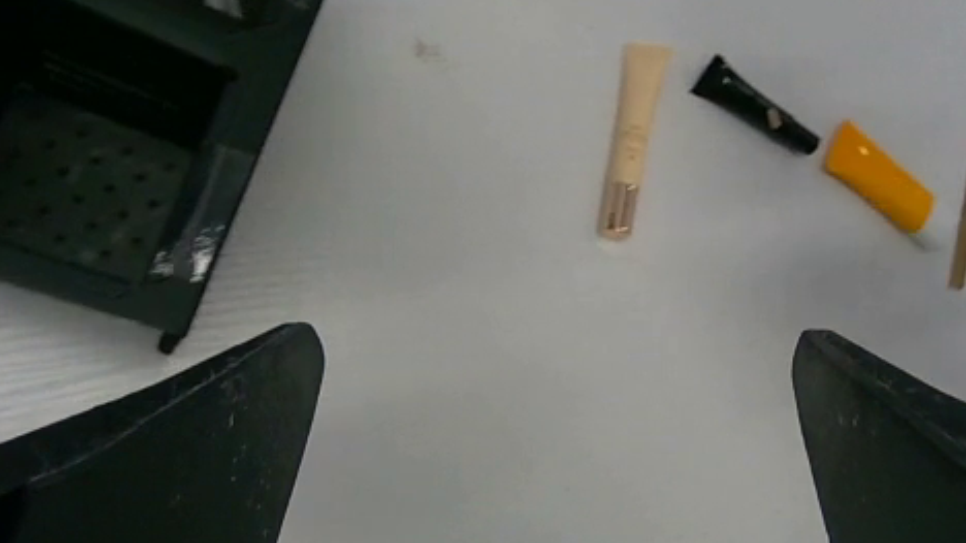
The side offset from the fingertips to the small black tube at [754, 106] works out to 4.4 inches to the right.
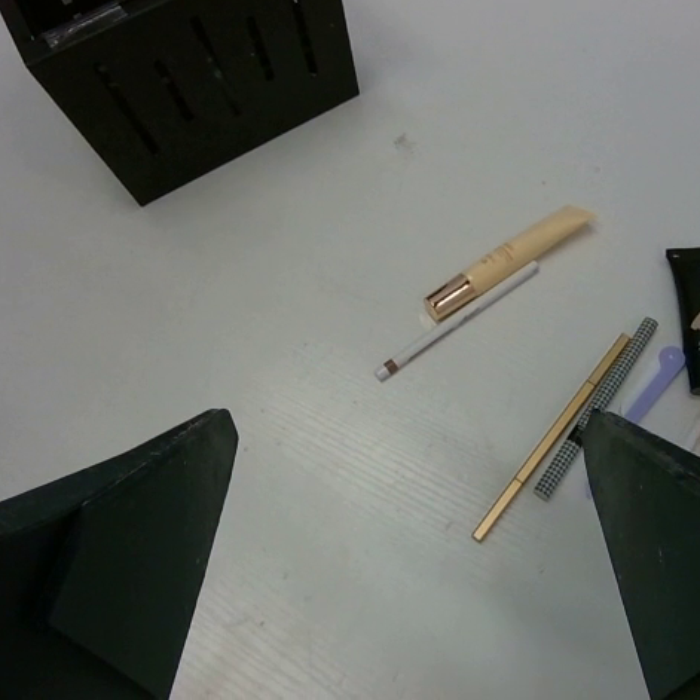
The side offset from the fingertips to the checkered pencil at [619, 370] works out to 4.9 inches to the right.
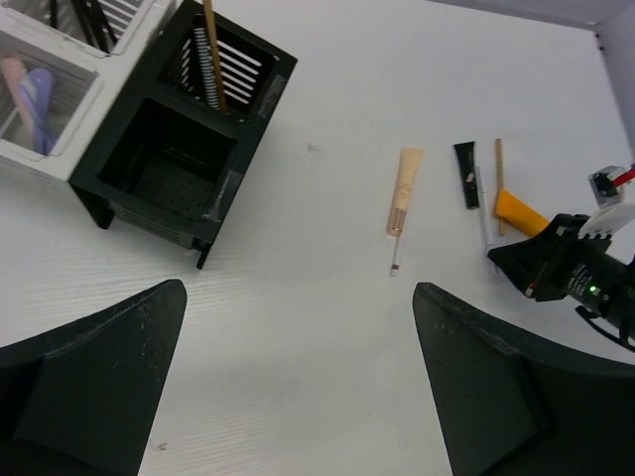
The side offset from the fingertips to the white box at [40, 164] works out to 7.1 inches to the left.
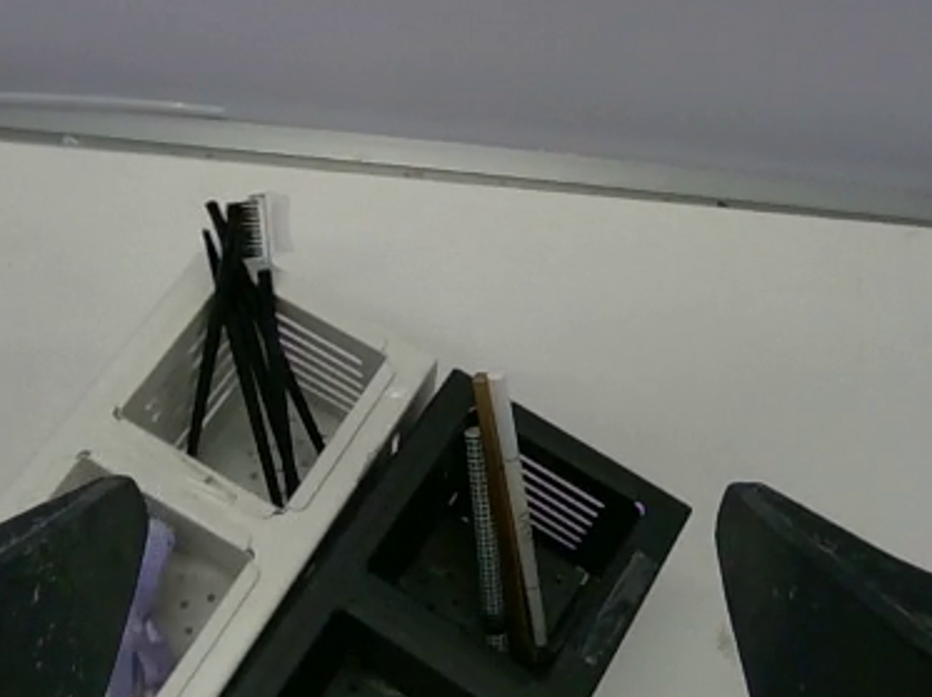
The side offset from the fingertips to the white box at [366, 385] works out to 1.5 inches to the left.
